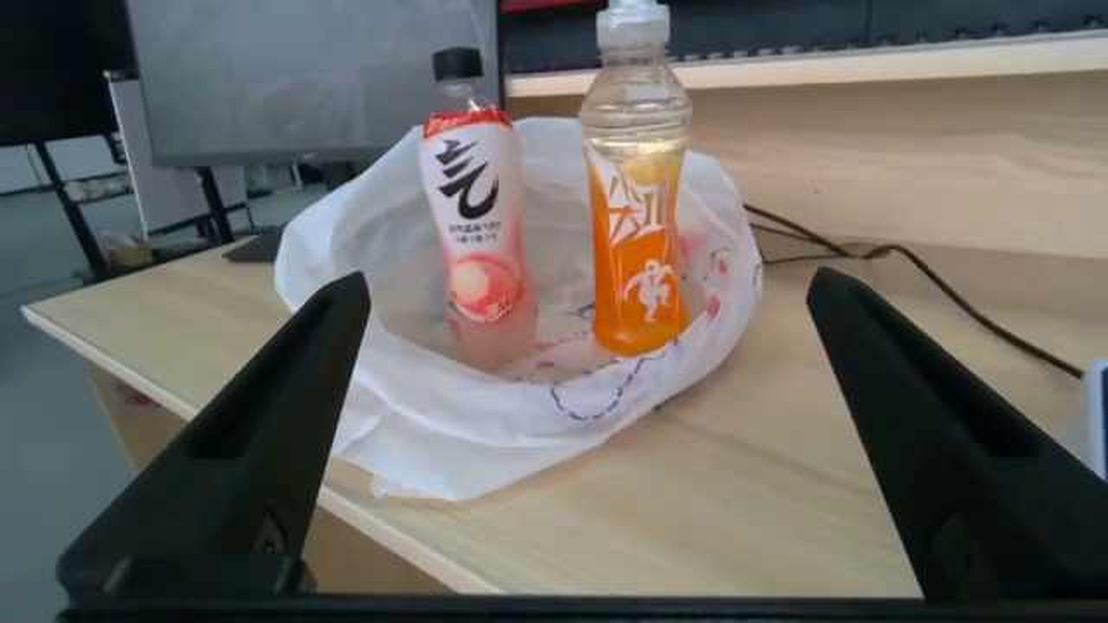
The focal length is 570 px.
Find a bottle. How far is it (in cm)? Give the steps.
Location: (636, 109)
Edge pixels: (591, 178), (679, 178)
Apparent span = 679 - 591 = 88 px
Real span ≈ 5.2 cm
Depth = focal length · real span / apparent span = 570 · 5.2 / 88 = 33.7 cm
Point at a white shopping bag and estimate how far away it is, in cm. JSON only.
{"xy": [452, 430], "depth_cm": 31.9}
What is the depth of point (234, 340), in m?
0.515
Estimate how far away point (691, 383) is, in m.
0.345
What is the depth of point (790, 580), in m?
0.238
